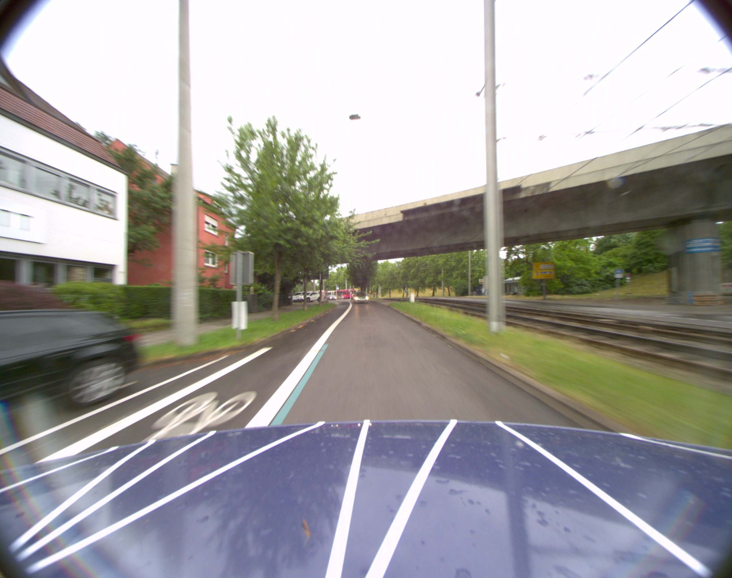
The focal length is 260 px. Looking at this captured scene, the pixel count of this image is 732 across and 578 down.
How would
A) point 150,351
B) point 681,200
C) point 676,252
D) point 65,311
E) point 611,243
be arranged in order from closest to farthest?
point 150,351, point 65,311, point 681,200, point 676,252, point 611,243

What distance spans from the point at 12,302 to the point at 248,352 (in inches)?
244

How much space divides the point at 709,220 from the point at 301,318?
2905cm

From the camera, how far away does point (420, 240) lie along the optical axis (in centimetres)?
2896

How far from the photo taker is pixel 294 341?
8966 mm

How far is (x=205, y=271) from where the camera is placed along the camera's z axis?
11635 millimetres

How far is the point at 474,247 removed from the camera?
28538 mm

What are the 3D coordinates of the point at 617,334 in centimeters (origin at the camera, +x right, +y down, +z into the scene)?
(870, 149, 894)

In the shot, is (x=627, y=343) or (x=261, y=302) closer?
(x=627, y=343)

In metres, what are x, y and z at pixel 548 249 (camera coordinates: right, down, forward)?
(26.78, -6.20, 38.05)

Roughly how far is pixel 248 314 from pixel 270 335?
387 inches

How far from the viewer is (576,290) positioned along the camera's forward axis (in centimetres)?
4382

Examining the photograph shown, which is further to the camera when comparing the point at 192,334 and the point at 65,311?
the point at 65,311

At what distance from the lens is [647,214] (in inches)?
743

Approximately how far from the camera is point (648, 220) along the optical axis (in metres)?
19.0

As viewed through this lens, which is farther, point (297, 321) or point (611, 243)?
point (611, 243)

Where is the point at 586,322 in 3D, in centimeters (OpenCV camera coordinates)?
(1028, 145, 1207)

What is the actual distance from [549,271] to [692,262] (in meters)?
11.7

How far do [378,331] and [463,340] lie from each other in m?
4.18

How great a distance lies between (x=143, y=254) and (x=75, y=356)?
20.0m

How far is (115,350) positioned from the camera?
4.08 m

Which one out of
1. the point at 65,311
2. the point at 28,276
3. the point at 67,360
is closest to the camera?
the point at 67,360

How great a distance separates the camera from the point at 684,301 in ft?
62.6
